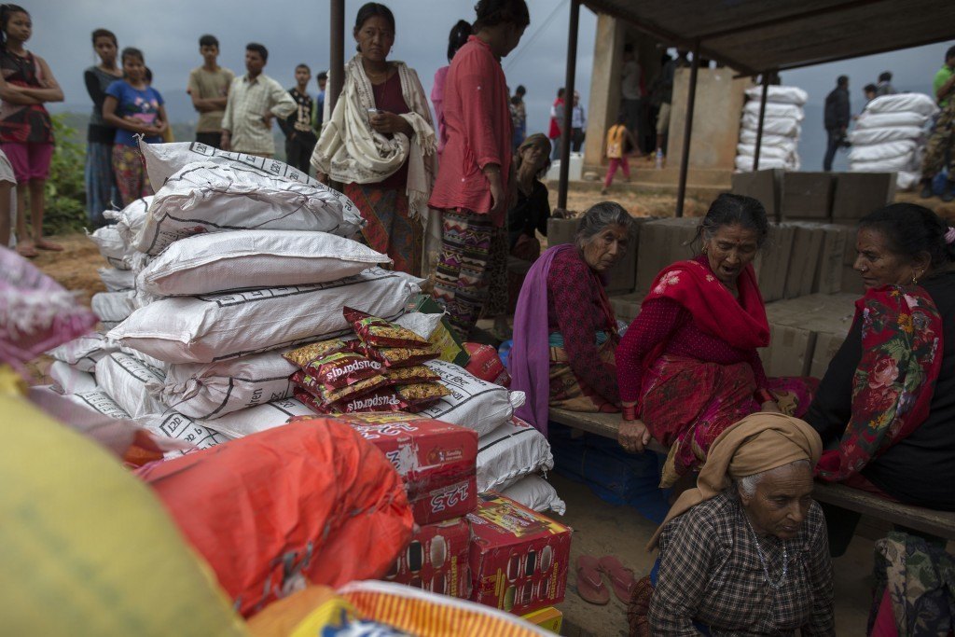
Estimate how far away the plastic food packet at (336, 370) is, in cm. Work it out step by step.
Opposite edges: (299, 372), (381, 369)
Physical size ≈ 26.2 cm
Size in pixels = √((381 - 299)² + (372 - 369)²) = 82 px
Focal length ≈ 640 px
Distance from the camera = focal length · physical size / size in pixels = 640 · 26.2 / 82 = 204.5 cm
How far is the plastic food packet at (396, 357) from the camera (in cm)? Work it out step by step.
Opposite edges: (367, 356), (438, 356)
Physical size ≈ 24.0 cm
Size in pixels = 438 - 367 = 71 px
Distance from the camera = focal length · physical size / size in pixels = 640 · 24.0 / 71 = 216.3 cm
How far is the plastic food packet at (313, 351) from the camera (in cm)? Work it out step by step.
Opposite edges: (288, 361), (348, 341)
Physical size ≈ 21.4 cm
Size in pixels = √((348 - 288)² + (361 - 341)²) = 63 px
Distance from the camera = focal length · physical size / size in pixels = 640 · 21.4 / 63 = 217.4 cm
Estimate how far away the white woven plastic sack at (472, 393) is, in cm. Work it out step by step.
Opposite edges: (426, 364), (524, 401)
Physical size ≈ 38.2 cm
Size in pixels = √((524 - 426)² + (401 - 364)²) = 105 px
Distance from the camera = focal length · physical size / size in pixels = 640 · 38.2 / 105 = 232.8 cm
